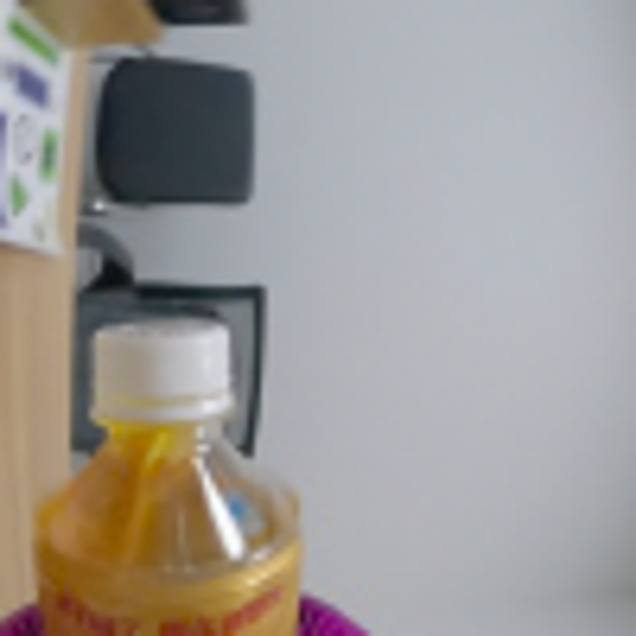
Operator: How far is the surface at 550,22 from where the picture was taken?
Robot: 156 centimetres
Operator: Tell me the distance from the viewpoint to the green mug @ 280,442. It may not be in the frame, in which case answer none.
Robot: none
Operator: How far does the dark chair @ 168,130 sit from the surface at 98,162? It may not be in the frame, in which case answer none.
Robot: 19 centimetres
